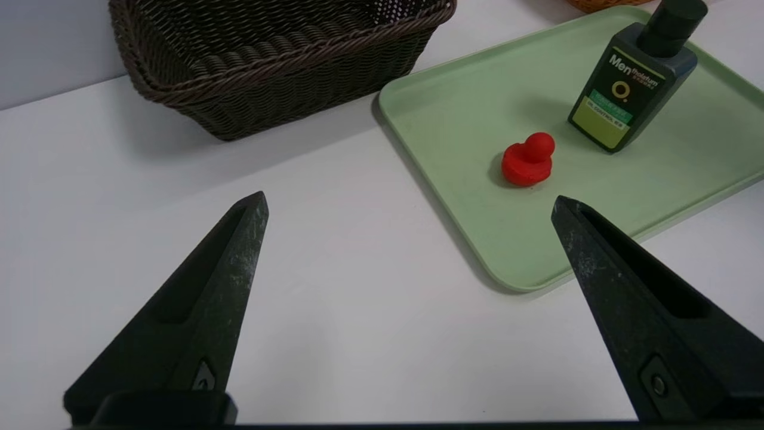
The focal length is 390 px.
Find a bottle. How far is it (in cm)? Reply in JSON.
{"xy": [646, 66], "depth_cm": 30.8}
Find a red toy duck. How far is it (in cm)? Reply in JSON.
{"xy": [526, 162], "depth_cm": 35.1}
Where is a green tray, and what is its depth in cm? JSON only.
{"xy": [465, 108], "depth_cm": 41.6}
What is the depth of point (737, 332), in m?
0.068
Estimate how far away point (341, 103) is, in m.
0.422
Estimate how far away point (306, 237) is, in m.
0.342
